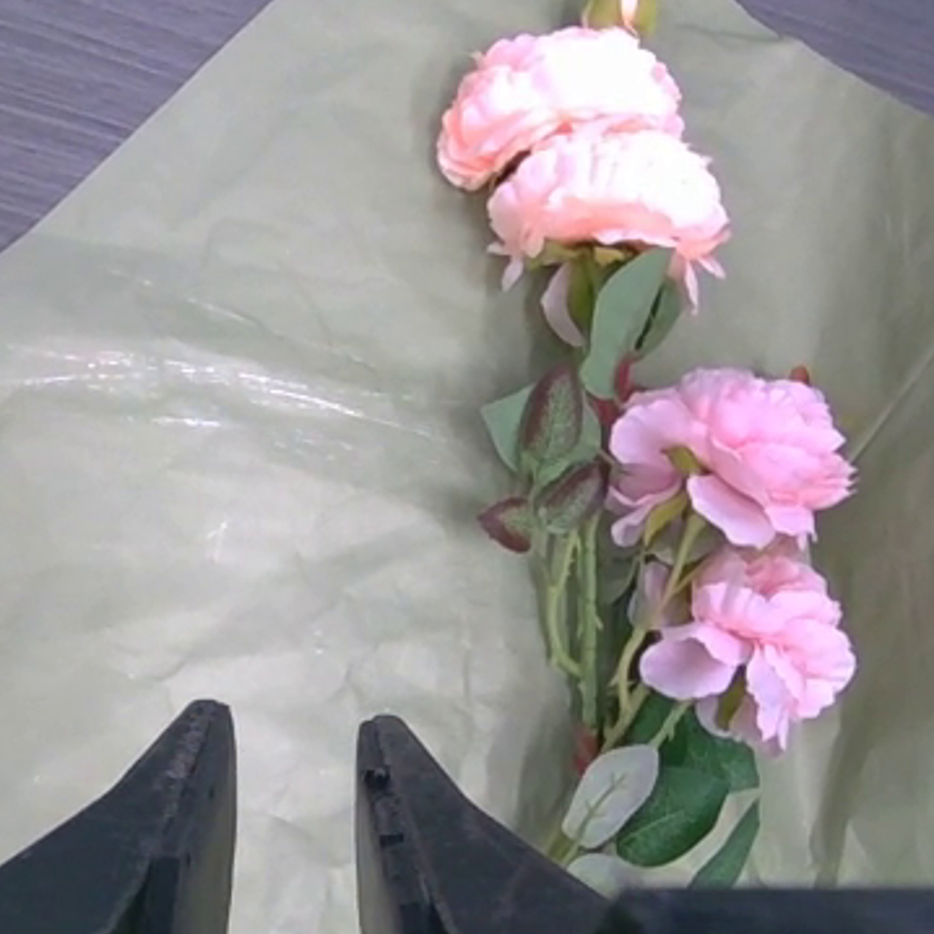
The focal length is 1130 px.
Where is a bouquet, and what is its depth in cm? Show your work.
Location: (677, 477)
Edges: (498, 451), (809, 387)
Span in the image = sqrt((809 - 498)^2 + (451 - 387)^2) = 318 px
Actual span: about 9.5 cm
Distance from the camera = focal length * actual span / span in the image = 1130 * 9.5 / 318 = 33.8 cm
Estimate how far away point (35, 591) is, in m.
0.34
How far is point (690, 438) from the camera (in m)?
0.34
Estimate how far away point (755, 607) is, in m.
0.34
